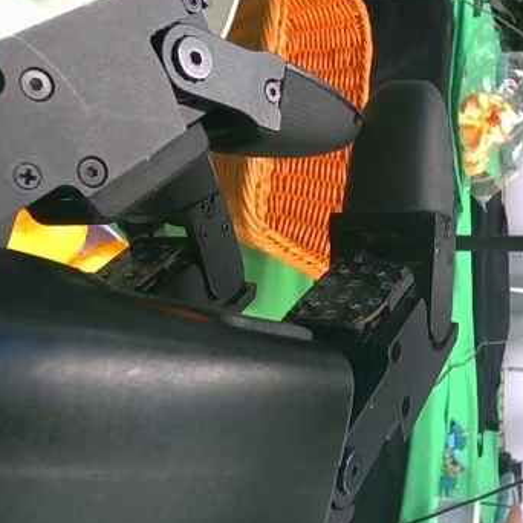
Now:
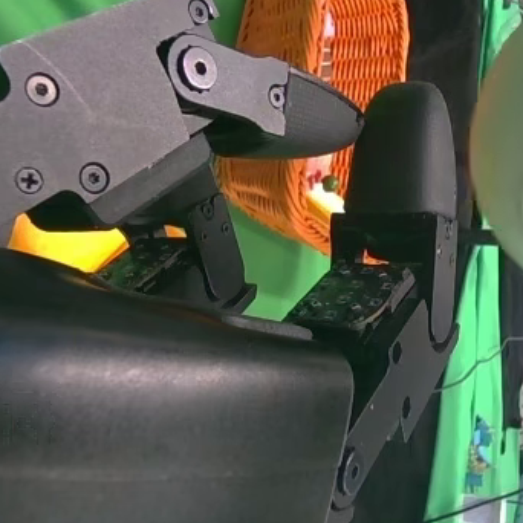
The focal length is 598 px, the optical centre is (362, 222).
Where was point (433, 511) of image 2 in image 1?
[408, 515]
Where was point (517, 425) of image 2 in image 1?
[495, 428]
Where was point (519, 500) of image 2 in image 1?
[497, 502]
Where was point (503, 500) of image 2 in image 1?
[477, 502]
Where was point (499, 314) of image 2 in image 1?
[473, 318]
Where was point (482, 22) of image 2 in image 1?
[452, 31]
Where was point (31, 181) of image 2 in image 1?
on the gripper
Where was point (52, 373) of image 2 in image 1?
on the gripper
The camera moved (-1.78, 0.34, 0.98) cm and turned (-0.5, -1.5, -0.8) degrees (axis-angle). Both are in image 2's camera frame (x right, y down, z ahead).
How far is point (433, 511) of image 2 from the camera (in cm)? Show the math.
Same point in image 1: (408, 515)
Lens distortion: small
Corrected for the turn = (408, 515) rotated by (0.5, 1.5, 0.8) degrees = (419, 510)
Disparity in x = 419 - 433 = -14 px
Pixels from centre = 419 - 362 = 57 px
Depth = (focal length * move right - pixels from centre * move ahead) / disparity = (598 * (-1.78) - 57 * 0.98) / (-14) = (-1064.44 - 55.86) / (-14) = -1120.3 / (-14) = 80.0 cm
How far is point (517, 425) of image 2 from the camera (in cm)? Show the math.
Same point in image 1: (495, 428)
Lens distortion: small
Corrected for the turn = (495, 428) rotated by (0.5, 1.5, 0.8) degrees = (508, 425)
Disparity in x = 508 - 517 = -9 px, too small to triangulate
Depth ~ 130.0 cm
